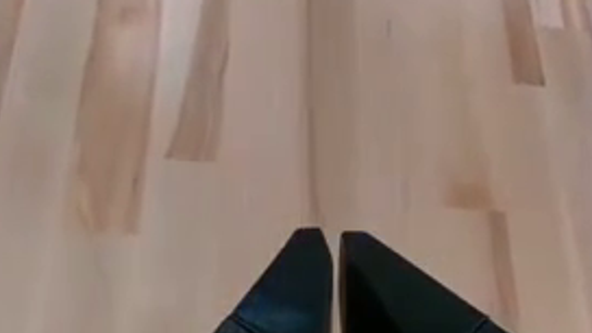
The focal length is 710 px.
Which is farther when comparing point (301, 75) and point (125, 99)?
point (301, 75)

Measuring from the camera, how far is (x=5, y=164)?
393 mm

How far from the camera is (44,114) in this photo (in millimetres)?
410

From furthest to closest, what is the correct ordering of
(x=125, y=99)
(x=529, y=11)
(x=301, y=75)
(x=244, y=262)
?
(x=529, y=11) → (x=301, y=75) → (x=125, y=99) → (x=244, y=262)

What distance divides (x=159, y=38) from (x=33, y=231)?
0.146 metres

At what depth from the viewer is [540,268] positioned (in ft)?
1.407

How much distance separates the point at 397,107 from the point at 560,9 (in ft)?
0.541

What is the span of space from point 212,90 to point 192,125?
0.092ft

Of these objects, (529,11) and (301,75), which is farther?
(529,11)

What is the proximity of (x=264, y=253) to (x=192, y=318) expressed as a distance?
5.4cm

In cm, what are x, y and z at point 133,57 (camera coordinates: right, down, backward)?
(-10.2, -6.8, -43.8)

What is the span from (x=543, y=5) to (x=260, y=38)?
218 millimetres

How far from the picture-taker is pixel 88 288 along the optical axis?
373mm

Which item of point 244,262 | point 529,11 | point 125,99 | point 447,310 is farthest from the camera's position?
point 529,11

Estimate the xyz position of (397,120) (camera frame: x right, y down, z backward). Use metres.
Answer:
(0.065, -0.030, -0.455)

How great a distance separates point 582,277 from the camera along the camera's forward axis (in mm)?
431

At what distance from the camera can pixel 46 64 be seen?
42.4cm

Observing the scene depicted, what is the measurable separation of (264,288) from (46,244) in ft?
1.062

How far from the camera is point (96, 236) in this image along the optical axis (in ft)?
1.265

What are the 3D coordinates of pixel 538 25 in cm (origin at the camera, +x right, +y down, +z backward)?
(17.6, -10.3, -51.2)

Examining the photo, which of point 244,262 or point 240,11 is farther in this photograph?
point 240,11

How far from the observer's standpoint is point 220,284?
388mm

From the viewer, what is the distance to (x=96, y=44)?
436mm
